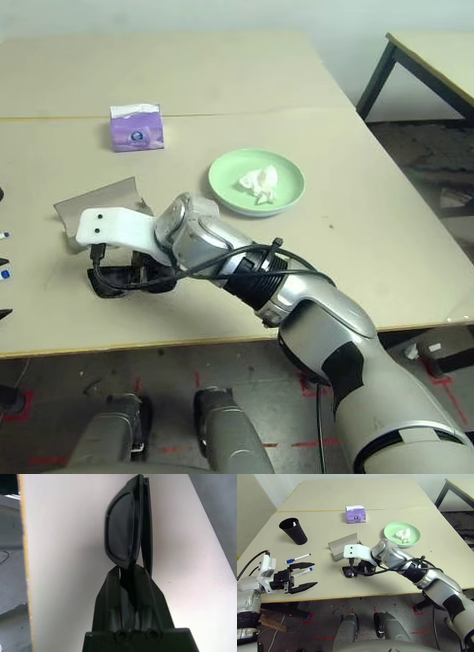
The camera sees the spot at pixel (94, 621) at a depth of seventy-six millimetres.
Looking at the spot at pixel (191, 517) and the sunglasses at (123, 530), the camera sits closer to the sunglasses at (123, 530).
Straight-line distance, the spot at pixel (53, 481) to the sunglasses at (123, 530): ninety millimetres.
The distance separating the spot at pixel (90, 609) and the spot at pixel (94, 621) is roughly seventy-five millimetres.
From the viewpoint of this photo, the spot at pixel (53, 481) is one hundred forty-one millimetres away.
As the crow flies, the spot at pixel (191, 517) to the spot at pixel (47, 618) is one hundred seventy-eight millimetres.
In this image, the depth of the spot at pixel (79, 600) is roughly one hundred forty-seven millimetres.
